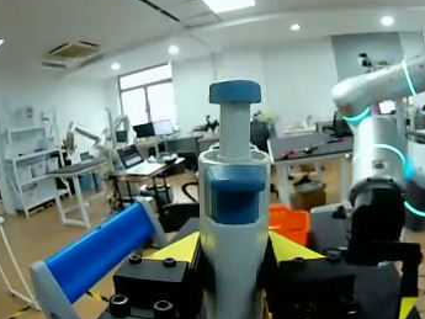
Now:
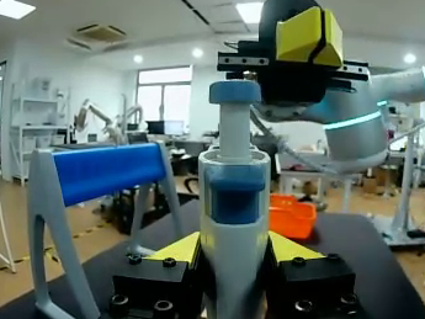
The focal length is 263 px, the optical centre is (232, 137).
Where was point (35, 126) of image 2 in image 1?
[27, 155]
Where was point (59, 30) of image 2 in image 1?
[32, 55]
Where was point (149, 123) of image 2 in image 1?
[138, 128]
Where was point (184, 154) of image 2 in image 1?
[177, 158]
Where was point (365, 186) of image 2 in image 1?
hidden
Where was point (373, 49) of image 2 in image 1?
[350, 17]
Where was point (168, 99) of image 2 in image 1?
[152, 99]
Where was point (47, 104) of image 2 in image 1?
[34, 130]
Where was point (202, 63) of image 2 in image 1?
[180, 58]
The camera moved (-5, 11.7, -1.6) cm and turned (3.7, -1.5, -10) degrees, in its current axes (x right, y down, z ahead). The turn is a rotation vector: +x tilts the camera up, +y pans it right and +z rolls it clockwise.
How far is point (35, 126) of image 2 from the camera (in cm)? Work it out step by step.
Same point in image 1: (27, 155)
Lens distortion: too large to triangulate
Depth by eye ≈ 362.1 cm
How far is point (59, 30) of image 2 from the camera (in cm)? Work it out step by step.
Same point in image 1: (32, 55)
Lens distortion: too large to triangulate
Depth by eye ≈ 340.2 cm
